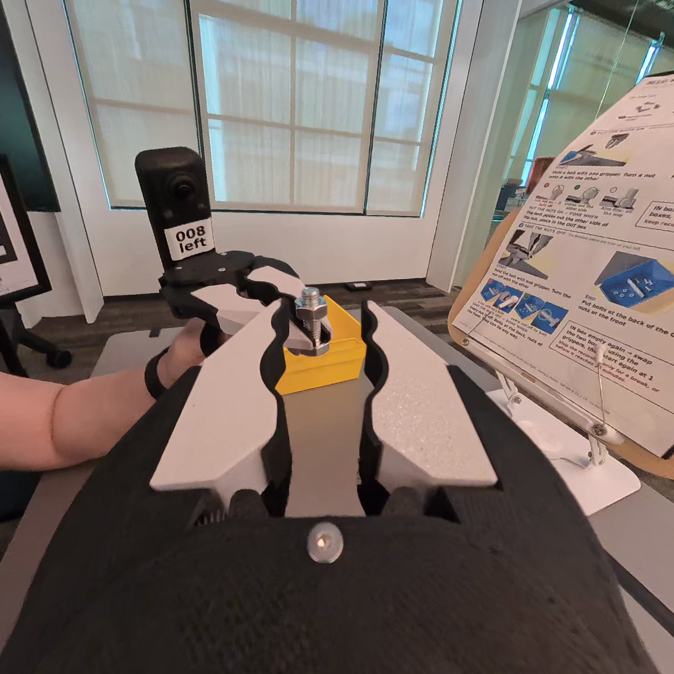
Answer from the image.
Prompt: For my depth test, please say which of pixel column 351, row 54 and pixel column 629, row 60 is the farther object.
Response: pixel column 629, row 60

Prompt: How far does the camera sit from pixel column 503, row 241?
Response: 0.47 m

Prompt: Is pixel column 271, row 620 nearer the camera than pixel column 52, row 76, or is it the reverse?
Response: pixel column 271, row 620

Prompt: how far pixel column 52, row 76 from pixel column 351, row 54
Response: 2.17 m

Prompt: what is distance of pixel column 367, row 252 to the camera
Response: 3.36 m

